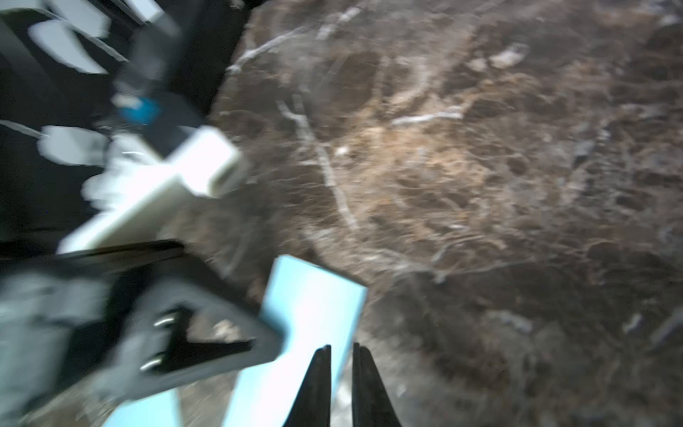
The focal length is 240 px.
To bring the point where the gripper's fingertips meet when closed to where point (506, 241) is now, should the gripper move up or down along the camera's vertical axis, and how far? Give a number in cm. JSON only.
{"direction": "up", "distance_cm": 4.1}

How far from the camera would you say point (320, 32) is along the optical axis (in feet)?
0.81

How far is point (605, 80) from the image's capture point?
110 mm

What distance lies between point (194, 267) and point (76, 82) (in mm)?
606

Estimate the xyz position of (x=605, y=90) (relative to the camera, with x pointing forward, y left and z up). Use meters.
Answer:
(0.109, -0.122, 0.055)

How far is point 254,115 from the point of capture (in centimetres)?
26.5

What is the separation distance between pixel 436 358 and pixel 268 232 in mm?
142

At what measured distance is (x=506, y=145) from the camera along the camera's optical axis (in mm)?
124

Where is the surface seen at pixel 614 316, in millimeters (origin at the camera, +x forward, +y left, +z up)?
(88, -102, -33)

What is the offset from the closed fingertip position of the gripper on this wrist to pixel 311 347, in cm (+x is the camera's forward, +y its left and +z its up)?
(4.2, 1.6, -1.7)

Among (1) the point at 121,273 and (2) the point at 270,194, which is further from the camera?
(2) the point at 270,194

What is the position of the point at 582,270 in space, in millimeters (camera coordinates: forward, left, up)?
(95, -98, -19)

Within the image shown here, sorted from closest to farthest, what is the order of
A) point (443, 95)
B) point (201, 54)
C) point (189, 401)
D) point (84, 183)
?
1. point (443, 95)
2. point (189, 401)
3. point (201, 54)
4. point (84, 183)

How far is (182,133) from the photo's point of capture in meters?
0.12

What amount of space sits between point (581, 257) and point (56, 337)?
20.2cm

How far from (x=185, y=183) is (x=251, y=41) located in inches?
11.76

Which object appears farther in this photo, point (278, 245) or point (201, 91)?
point (201, 91)

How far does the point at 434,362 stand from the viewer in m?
0.11

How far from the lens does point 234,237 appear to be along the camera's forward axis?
21.7 centimetres

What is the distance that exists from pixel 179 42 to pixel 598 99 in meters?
0.39

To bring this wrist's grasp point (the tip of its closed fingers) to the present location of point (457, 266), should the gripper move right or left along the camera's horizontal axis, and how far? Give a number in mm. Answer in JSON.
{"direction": "right", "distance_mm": 59}

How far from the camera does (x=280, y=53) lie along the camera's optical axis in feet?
0.90

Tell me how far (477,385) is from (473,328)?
2.1cm

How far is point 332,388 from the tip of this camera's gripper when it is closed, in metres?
0.05

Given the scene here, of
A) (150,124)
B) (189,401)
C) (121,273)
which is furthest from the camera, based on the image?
(189,401)

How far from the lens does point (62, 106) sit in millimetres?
455
